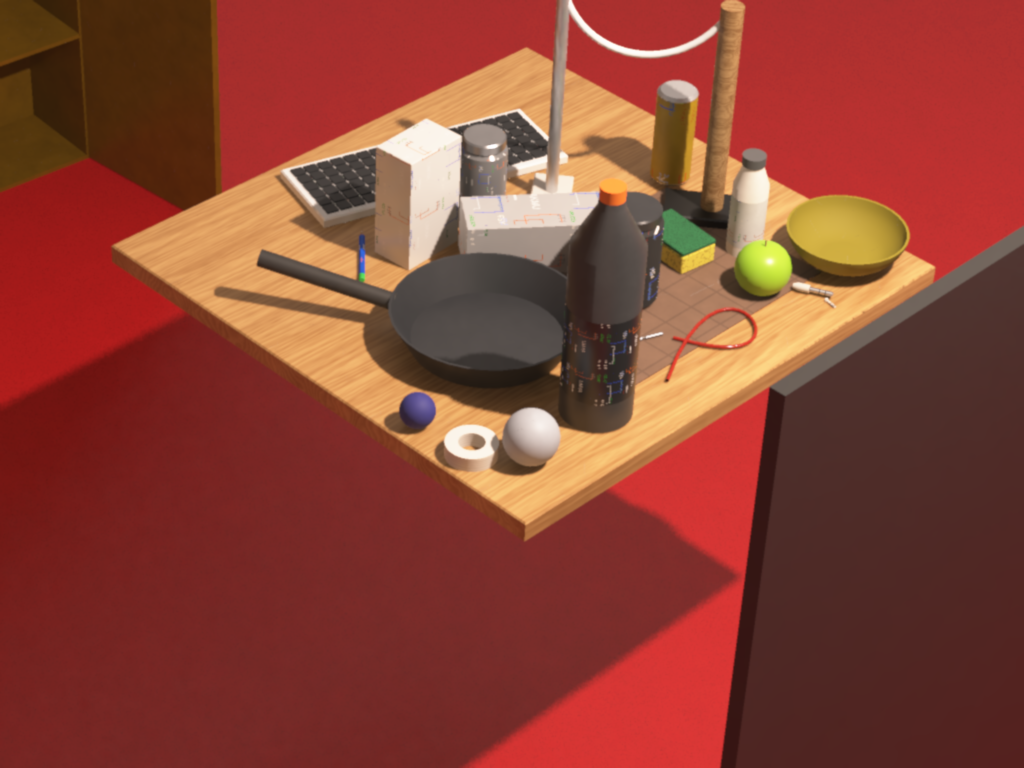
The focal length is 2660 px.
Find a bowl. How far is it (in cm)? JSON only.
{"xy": [847, 234], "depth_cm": 340.5}
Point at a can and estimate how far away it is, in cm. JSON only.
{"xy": [674, 133], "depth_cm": 343.4}
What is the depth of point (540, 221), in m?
3.279
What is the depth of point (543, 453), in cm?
298.1
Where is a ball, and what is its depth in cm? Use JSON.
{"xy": [417, 410], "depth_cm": 303.2}
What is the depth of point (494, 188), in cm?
334.4
